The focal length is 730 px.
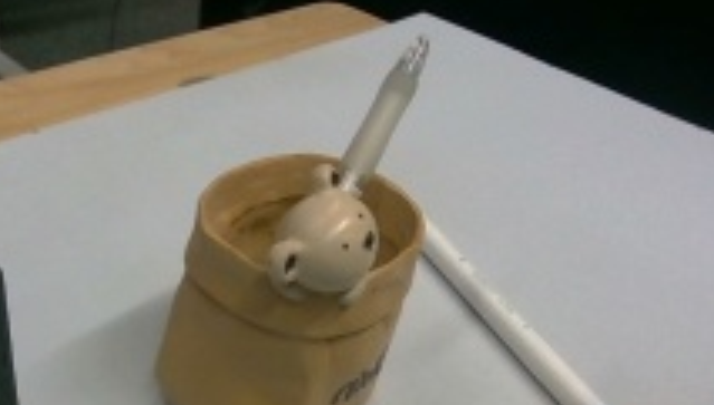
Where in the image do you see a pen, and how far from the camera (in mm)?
(383,115), 251 mm

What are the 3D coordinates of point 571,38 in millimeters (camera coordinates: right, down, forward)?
(323, -246, 1164)

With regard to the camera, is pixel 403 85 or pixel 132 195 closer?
pixel 403 85

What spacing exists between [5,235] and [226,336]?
5.88 inches

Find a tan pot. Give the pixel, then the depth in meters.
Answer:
(283, 356), 0.208 meters

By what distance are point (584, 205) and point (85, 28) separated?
1.897m

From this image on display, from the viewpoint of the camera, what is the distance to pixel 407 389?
280 millimetres

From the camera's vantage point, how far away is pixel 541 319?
13.28 inches

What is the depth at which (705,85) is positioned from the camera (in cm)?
105.3

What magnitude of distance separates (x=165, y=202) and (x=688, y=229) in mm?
299

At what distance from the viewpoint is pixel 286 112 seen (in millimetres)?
459

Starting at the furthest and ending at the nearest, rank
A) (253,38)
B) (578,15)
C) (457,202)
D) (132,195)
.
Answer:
(578,15)
(253,38)
(457,202)
(132,195)

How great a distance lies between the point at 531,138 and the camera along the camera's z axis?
1.638 ft

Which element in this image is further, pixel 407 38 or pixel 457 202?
pixel 407 38

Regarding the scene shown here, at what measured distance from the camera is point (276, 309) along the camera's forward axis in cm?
20.0

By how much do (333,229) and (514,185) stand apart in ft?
0.903

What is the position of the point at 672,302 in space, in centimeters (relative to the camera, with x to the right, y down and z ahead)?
(15.5, 5.1, 37.0)

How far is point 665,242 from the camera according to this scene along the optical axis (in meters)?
0.419

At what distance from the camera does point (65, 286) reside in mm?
287
